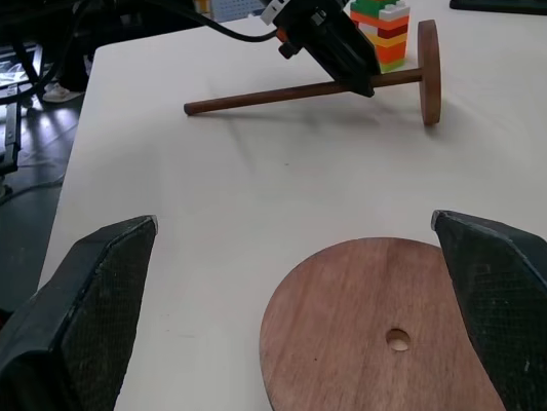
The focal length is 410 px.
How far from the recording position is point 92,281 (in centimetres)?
6.5

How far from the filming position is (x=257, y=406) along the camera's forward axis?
19.5cm

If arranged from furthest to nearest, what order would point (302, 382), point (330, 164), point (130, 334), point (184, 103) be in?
point (184, 103), point (330, 164), point (302, 382), point (130, 334)

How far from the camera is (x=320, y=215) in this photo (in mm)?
287

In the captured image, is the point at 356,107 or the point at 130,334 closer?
the point at 130,334

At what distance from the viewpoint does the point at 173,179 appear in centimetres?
33.6

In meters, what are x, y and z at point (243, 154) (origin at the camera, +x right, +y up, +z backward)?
(-0.026, 0.044, -0.351)

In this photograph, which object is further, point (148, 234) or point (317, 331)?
point (317, 331)

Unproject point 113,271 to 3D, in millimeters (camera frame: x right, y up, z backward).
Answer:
(-29, -12, -73)

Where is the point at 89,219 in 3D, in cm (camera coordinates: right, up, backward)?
(-14.2, -1.1, -30.8)

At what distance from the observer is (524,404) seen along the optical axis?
7.1 cm

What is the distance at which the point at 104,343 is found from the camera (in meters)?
0.069

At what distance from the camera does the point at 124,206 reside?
0.316m

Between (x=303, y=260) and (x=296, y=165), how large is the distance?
0.102m

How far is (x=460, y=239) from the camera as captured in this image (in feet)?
0.306

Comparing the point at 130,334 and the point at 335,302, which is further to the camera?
the point at 335,302

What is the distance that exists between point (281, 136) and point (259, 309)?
0.181 metres

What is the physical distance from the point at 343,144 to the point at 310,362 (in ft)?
0.658

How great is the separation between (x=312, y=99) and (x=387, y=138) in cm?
9.7

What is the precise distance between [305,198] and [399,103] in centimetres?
16.1

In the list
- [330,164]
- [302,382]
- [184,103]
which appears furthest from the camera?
[184,103]

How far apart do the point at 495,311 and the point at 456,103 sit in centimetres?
35.1

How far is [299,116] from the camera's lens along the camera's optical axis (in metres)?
0.387
